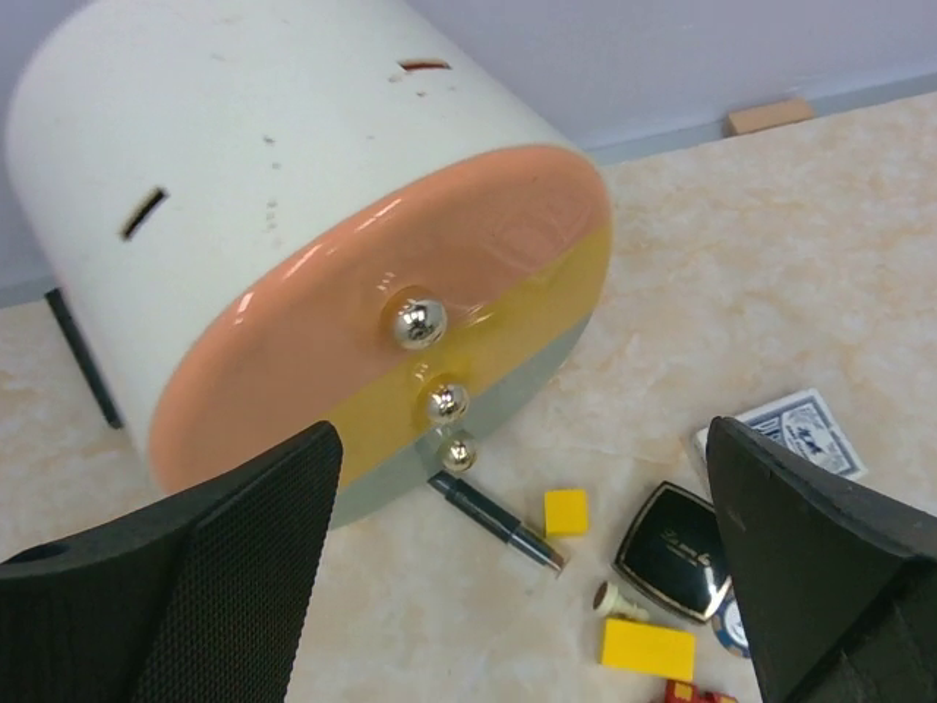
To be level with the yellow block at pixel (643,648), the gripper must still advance 1.9 cm.
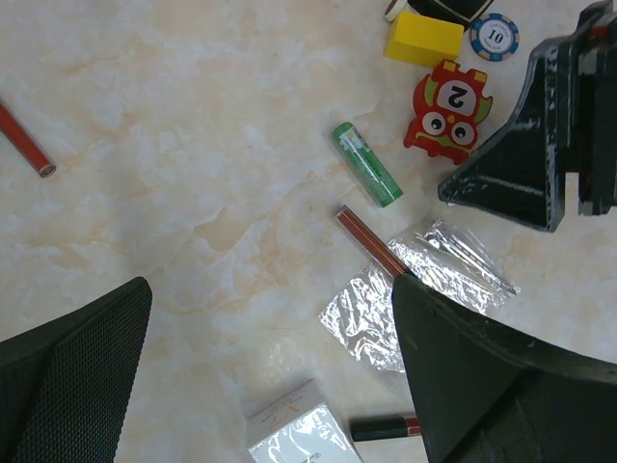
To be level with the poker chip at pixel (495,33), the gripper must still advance 25.6 cm.
